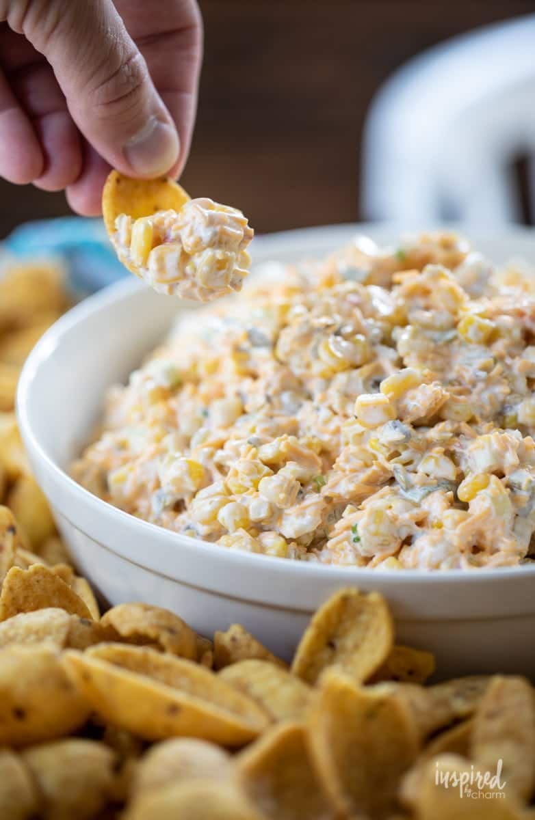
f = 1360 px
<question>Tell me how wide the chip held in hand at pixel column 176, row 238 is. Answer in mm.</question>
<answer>25</answer>
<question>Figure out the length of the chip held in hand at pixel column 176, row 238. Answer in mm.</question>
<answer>40</answer>
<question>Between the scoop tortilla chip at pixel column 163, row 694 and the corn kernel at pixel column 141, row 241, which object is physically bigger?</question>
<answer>scoop tortilla chip</answer>
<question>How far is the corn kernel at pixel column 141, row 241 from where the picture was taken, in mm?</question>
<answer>335</answer>
